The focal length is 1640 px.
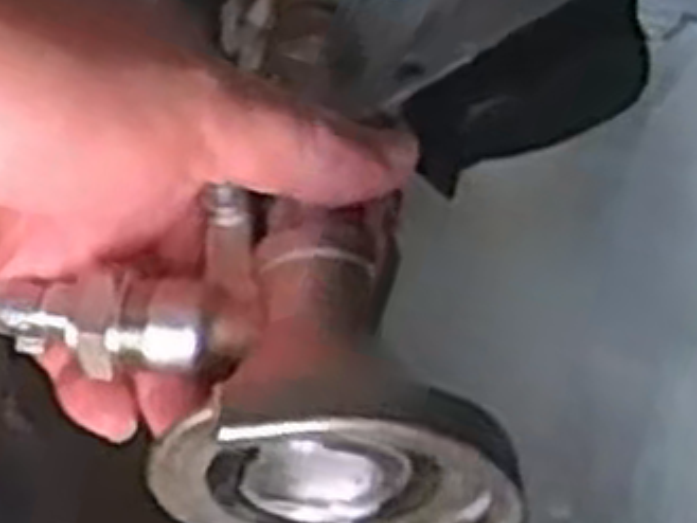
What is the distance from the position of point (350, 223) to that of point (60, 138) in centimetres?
6.1

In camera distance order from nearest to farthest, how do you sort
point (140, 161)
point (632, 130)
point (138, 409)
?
point (140, 161)
point (138, 409)
point (632, 130)

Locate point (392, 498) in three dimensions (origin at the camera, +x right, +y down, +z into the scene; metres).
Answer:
(0.010, 0.052, 0.357)

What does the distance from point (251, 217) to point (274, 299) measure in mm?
21

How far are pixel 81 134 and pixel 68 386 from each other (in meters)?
0.081

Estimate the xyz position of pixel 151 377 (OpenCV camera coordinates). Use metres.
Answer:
(-0.045, 0.027, 0.376)

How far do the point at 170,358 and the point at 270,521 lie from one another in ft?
0.143

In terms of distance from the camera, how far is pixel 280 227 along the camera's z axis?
13.14 inches

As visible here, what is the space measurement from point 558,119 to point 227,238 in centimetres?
10.0

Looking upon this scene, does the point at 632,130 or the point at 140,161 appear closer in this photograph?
the point at 140,161

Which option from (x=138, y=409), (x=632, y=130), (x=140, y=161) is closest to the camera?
(x=140, y=161)

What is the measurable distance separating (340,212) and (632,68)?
97 millimetres

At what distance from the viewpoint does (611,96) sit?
0.394 m

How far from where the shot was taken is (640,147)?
115.6 cm

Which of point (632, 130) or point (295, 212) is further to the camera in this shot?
point (632, 130)

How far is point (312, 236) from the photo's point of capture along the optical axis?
13.22 inches

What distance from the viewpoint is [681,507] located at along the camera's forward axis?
0.903 metres

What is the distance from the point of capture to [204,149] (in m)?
0.322

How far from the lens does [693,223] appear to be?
1113 mm

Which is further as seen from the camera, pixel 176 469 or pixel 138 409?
pixel 138 409

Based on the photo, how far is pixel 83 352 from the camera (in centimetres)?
36.8

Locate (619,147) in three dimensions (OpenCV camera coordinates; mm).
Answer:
(193, -81, 1168)

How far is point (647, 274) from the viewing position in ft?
3.564
